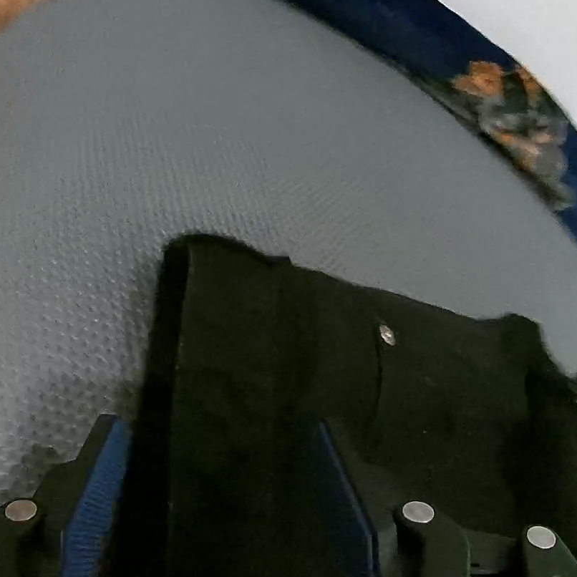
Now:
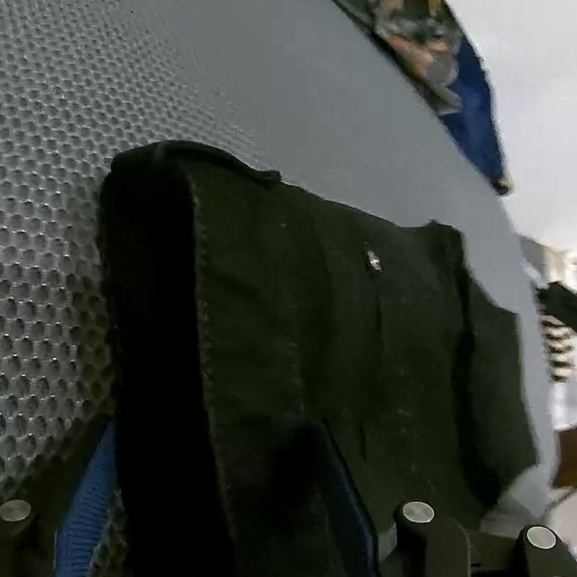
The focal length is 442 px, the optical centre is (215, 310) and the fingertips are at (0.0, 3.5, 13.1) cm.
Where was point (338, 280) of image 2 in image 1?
[328, 340]
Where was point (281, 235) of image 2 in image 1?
[273, 300]
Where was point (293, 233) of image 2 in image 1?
[287, 300]
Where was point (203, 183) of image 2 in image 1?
[202, 258]
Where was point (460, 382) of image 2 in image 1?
[519, 461]
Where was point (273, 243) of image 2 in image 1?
[263, 306]
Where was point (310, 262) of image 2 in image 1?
[301, 324]
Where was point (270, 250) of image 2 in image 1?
[260, 311]
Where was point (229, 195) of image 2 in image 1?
[227, 269]
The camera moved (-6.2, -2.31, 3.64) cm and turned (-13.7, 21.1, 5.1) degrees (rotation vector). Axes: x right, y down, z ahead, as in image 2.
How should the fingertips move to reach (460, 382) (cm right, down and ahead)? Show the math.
Same point in image 1: (519, 461)
Lens distortion: too large to triangulate
Depth by eye ≈ 29.0 cm
Right of the camera ≈ 18.3 cm
Down from the camera ≈ 5.4 cm
Offset = (right, down, depth) - fingertips = (18.3, 5.4, 29.0) - (0.0, 3.5, 13.1) = (18.3, 1.9, 15.9) cm
Between the fingers? no
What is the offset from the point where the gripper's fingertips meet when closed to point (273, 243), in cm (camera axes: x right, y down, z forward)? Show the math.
Same point in image 1: (263, 306)
Lens distortion: small
Corrected for the turn = (263, 306) rotated by (13.7, -21.1, -5.1) degrees = (90, 198)
Disparity in x = 90 - 273 = -183 px
Pixels from centre = 90 - 215 = -125 px
Depth = (focal length * move right - pixels from centre * move ahead) / disparity = (442 * (-6.2) - (-125) * 3.64) / (-183) = (-2740.4 - (-455)) / (-183) = -2285.4 / (-183) = 12.5 cm
Right of the camera = (x - centre x) * depth / focal length = (273 - 215) * 12.5 / 442 = 1.6 cm
Down from the camera = (y - centre y) * depth / focal length = (243 - 310) * 12.5 / 442 = -1.9 cm
Offset = (right, down, depth) - fingertips = (1.6, -1.9, 12.5) - (0.0, 3.5, 13.1) = (1.6, -5.4, -0.6) cm
Between the fingers? no
